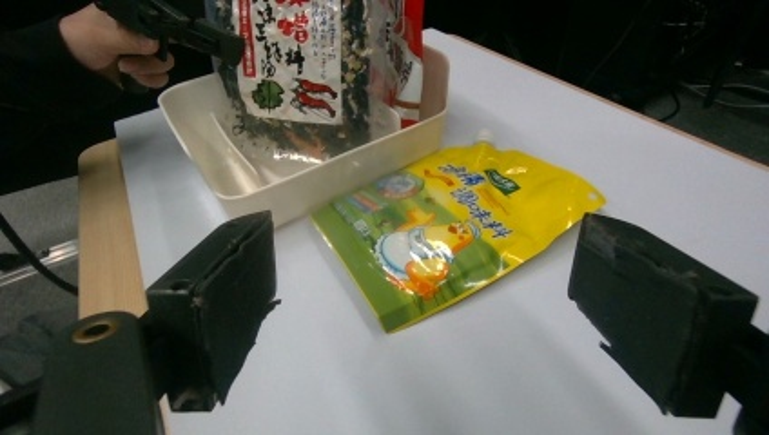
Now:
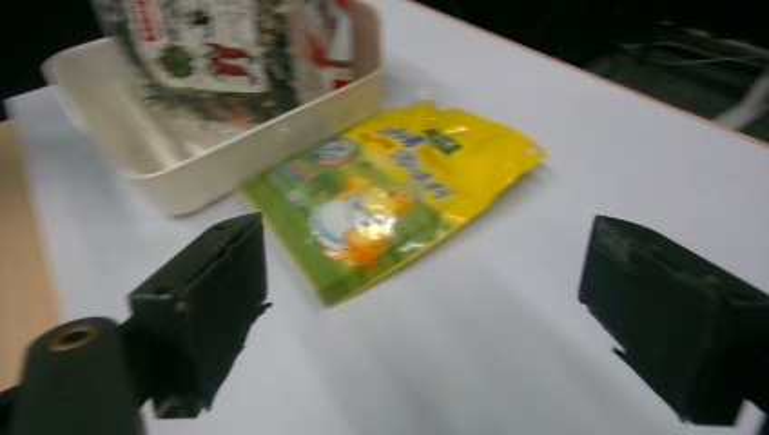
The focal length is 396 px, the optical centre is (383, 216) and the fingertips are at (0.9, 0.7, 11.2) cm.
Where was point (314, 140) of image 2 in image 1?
[380, 173]
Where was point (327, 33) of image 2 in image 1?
[400, 77]
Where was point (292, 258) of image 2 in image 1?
[357, 285]
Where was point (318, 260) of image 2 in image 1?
[380, 288]
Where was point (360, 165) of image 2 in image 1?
[422, 200]
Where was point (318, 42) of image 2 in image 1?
[392, 85]
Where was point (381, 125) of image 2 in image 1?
[444, 163]
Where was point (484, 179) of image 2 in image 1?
[542, 221]
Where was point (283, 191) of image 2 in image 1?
[351, 220]
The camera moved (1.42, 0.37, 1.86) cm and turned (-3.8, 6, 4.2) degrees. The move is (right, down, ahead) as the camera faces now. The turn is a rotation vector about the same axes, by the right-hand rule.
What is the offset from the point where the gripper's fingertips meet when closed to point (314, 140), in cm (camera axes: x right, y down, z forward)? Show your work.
Match in image 1: (380, 173)
Lens distortion: small
Corrected for the turn = (380, 173) rotated by (3.8, -6, -4.2) degrees = (334, 148)
Shift in x = 334 − 314 = 20 px
Pixels from centre = 334 − 383 = -49 px
Depth = (focal length × move right − pixels from centre × move ahead) ÷ shift = (396 × 1.42 − (-49) × 1.86) ÷ 20 = (562.32 − (-91.14)) ÷ 20 = 653.46 ÷ 20 = 32.7 cm
Right of the camera = (x − centre x) × depth ÷ focal length = (314 − 383) × 32.7 ÷ 396 = -5.7 cm
Down from the camera = (y − centre y) × depth ÷ focal length = (140 − 216) × 32.7 ÷ 396 = -6.3 cm
Offset = (right, down, depth) − fingertips = (-5.7, -6.3, 32.7) − (0.9, 0.7, 11.2) = (-6.6, -7.0, 21.5) cm
Between the fingers? no
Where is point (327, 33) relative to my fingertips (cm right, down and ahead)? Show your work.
Match in image 1: (400, 77)
Lens distortion: small
Corrected for the turn = (400, 77) rotated by (3.8, -6, -4.2) degrees = (347, 47)
Shift in x = 347 − 327 = 20 px
Pixels from centre = 347 − 383 = -36 px
Depth = (focal length × move right − pixels from centre × move ahead) ÷ shift = (396 × 1.42 − (-36) × 1.86) ÷ 20 = (562.32 − (-66.96)) ÷ 20 = 629.28 ÷ 20 = 31.5 cm
Right of the camera ≈ -4.5 cm
Down from the camera ≈ -14.7 cm
Offset = (right, down, depth) − fingertips = (-4.5, -14.7, 31.5) − (0.9, 0.7, 11.2) = (-5.4, -15.4, 20.3) cm
Between the fingers? no
